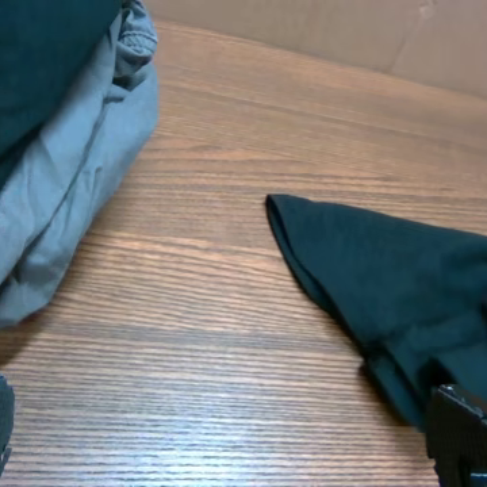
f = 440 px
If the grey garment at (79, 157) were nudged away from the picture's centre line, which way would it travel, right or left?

left

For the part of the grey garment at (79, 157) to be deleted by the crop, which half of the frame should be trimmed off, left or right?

left

